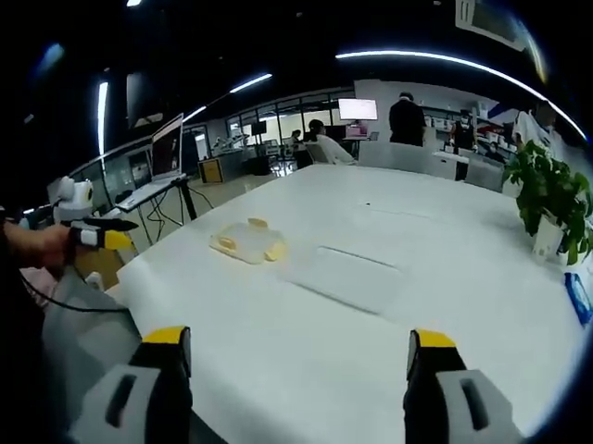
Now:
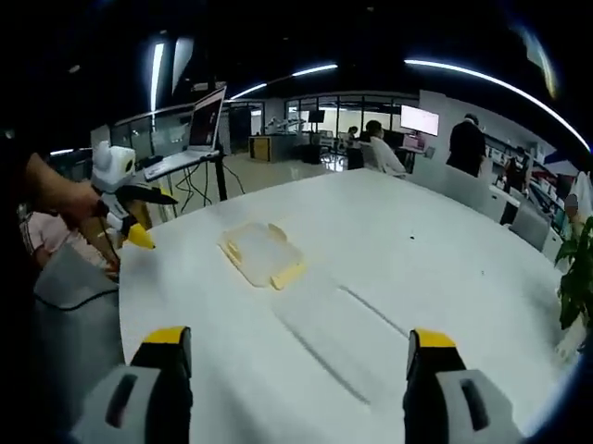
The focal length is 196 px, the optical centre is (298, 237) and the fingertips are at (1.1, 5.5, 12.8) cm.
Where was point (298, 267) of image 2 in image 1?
[284, 243]
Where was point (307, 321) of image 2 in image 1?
[306, 275]
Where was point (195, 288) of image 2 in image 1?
[201, 281]
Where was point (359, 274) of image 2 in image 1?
[336, 236]
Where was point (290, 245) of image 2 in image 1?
[270, 230]
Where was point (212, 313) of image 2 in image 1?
[224, 292]
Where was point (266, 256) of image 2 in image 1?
[255, 240]
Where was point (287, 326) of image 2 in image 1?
[290, 282]
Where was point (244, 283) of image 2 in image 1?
[242, 265]
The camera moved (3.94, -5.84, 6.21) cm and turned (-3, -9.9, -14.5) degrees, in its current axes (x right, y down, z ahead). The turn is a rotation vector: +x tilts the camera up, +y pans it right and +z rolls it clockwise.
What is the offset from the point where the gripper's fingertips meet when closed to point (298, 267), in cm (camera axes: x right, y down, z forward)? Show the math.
In image 1: (284, 243)
Lens distortion: small
Without the rotation = (284, 243) rotated by (3, 9.9, 14.5) degrees = (318, 233)
Disparity in y = 233 - 267 = -34 px
Pixels from centre = 233 - 237 = -4 px
Depth = (focal length * move down - pixels from centre * move ahead) / disparity = (196 * (-5.84) - (-4) * 6.21) / (-34) = (-1144.64 - (-24.84)) / (-34) = -1119.8 / (-34) = 32.9 cm
Right of the camera = (x - centre x) * depth / focal length = (298 - 298) * 32.9 / 196 = 0.0 cm
Down from the camera = (y - centre y) * depth / focal length = (267 - 237) * 32.9 / 196 = 5.0 cm
From the fingertips = (right, down, depth) - fingertips = (0.0, 5.0, 32.9) - (1.1, 5.5, 12.8) = (-1.1, -0.5, 20.1) cm
Would the fingertips close on that exact spot? no
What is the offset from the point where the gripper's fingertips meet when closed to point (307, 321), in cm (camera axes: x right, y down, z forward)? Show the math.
In image 1: (306, 275)
Lens distortion: too large to triangulate
Depth: about 24.0 cm
Right of the camera: about 1.1 cm
Down from the camera: about 11.0 cm
From the fingertips = (right, down, depth) - fingertips = (1.1, 11.0, 24.0) - (1.1, 5.5, 12.8) = (0.0, 5.5, 11.2) cm
Would the fingertips close on that exact spot? no
